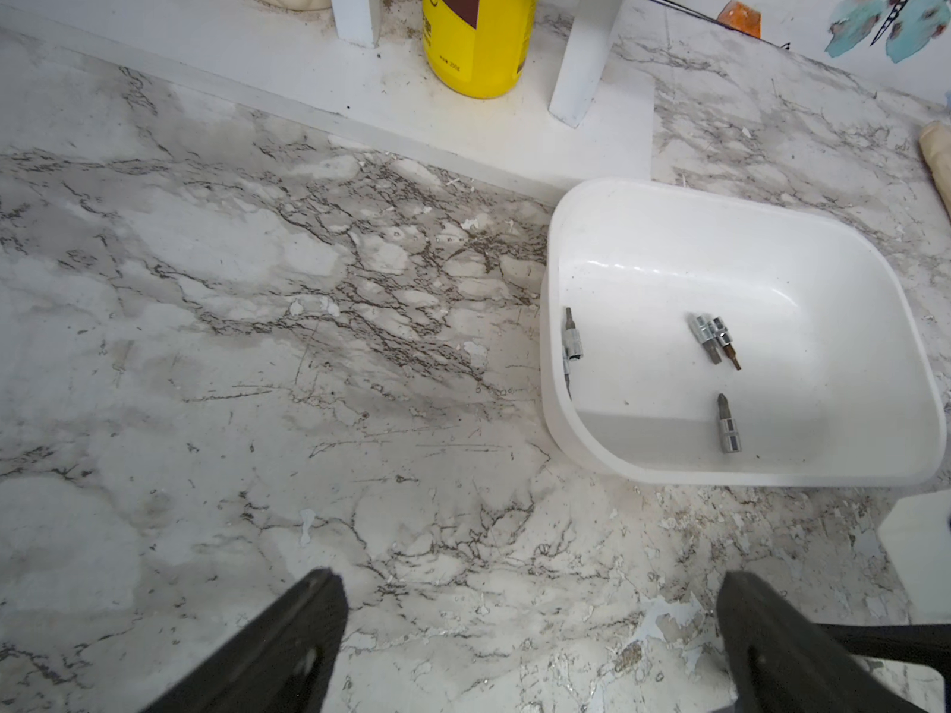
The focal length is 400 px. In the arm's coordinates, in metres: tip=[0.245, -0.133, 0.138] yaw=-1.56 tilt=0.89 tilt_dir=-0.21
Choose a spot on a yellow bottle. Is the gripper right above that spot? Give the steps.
Yellow bottle: pixel (474, 33)
Spot straight below the gripper: (465, 561)
Gap right in the image ≈ -0.020 m (as if seen from straight overhead; perspective puts the point's pixel right of the landing spot)
Gap up in the image ≈ 0.280 m
Image right, in the arm's axes = (cos(yaw), sin(yaw)) = (cos(-1.56), sin(-1.56)) = (0.011, -1.000)
Image up, in the arm's axes = (-sin(yaw), cos(yaw)) = (1.000, 0.011)
Move = gap right · image right + gap up · image up = -0.020 · (0.011, -1.000) + 0.280 · (1.000, 0.011) = (0.280, 0.023) m
Goal = tip + move = (0.245, -0.133) + (0.280, 0.023) = (0.525, -0.110) m
Length of the move = √(0.280² + 0.023²) = 0.281 m
Lined up (within 0.02 m)? 0.281 ≥ 0.02, so no
